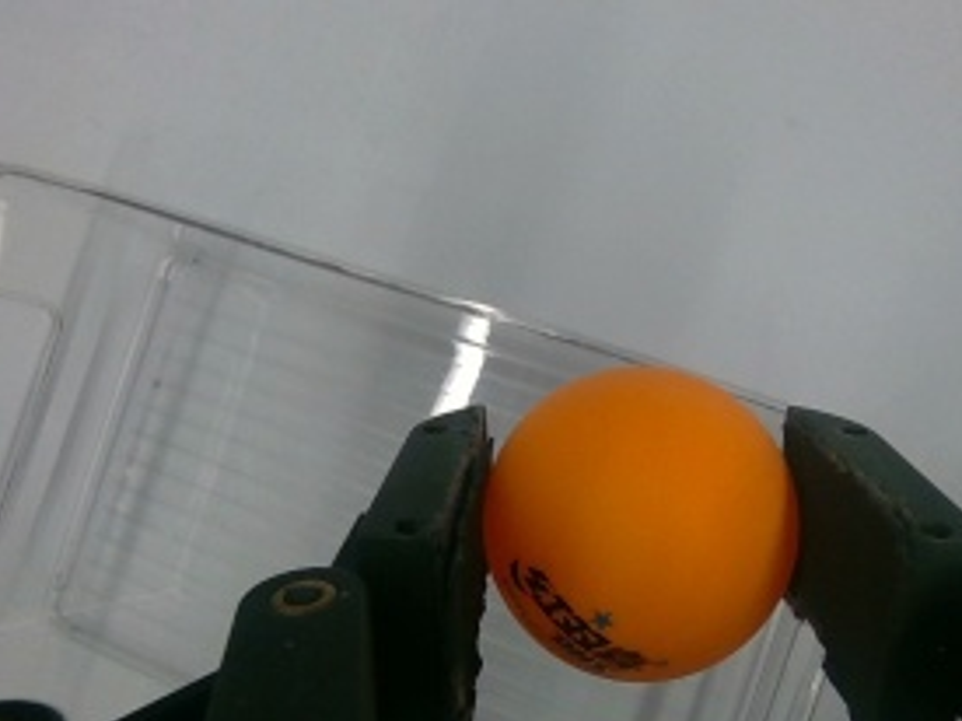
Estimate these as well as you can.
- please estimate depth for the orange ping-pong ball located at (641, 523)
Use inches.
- Approximately 2.9 in
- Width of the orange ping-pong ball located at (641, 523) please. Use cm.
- Approximately 3.4 cm
